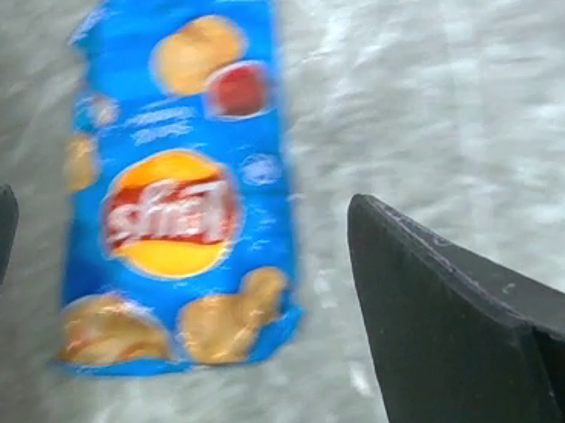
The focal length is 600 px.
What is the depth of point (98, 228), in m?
0.44
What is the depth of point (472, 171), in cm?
46.2
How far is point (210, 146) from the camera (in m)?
0.46
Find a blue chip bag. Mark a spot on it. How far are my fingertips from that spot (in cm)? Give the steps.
Where the fingertips would meet: at (178, 205), depth ≈ 14.9 cm
Blue chip bag: at (178, 282), depth ≈ 42.1 cm
Forward = object depth - fingertip depth = 42.1 - 14.9 = 27.2 cm
Right of the fingertips ≈ -1.0 cm
Down from the fingertips ≈ 8.7 cm
Distance = √(forward² + right² + down²) = √(27.2² + (-1.0)² + 8.7²) = 28.6 cm
